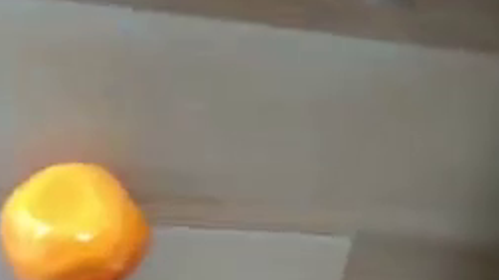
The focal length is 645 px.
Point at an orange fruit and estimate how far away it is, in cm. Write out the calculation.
Location: (74, 229)
Opposite edges: (1, 233), (150, 233)
Size in pixels = 150 - 1 = 149 px
Real size ≈ 3.2 cm
Distance from the camera = focal length × real size / size in pixels = 645 × 3.2 / 149 = 13.9 cm
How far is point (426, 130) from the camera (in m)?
0.16
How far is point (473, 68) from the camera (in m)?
0.15
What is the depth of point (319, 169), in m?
0.17
